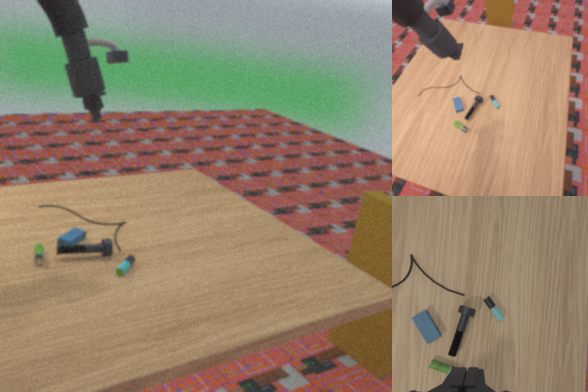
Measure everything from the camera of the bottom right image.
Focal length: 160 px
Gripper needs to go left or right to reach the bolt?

Left

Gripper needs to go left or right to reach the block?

Left

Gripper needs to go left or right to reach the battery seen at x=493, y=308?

Right

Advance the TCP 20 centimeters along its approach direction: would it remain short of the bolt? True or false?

True

